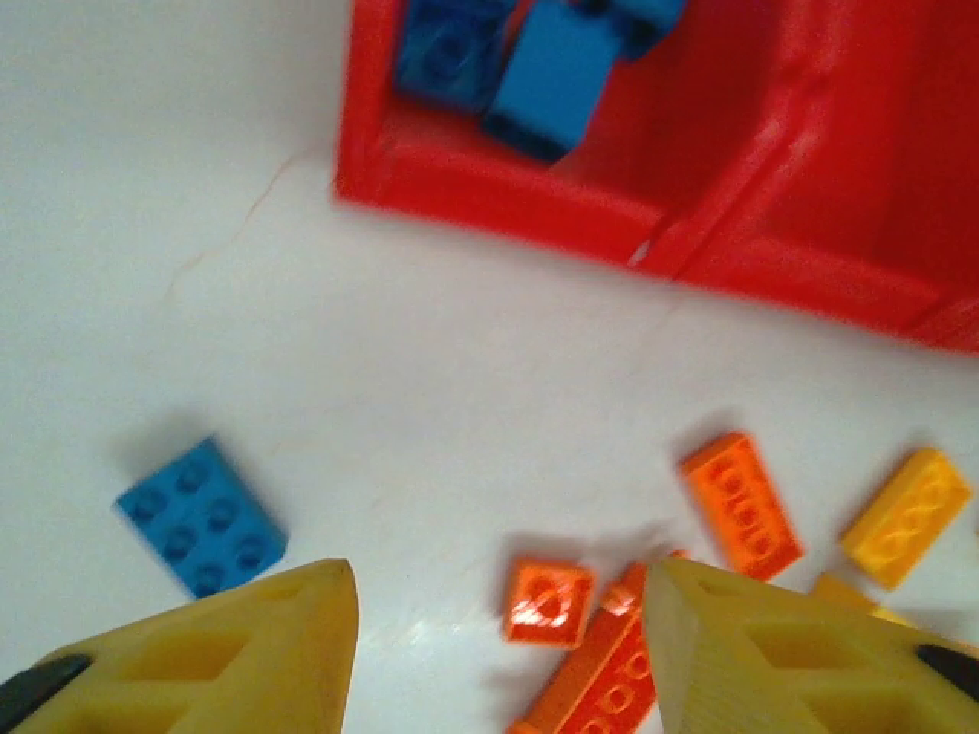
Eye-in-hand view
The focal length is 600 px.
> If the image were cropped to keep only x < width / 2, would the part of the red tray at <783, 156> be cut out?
yes
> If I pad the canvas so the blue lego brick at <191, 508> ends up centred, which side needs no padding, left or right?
right
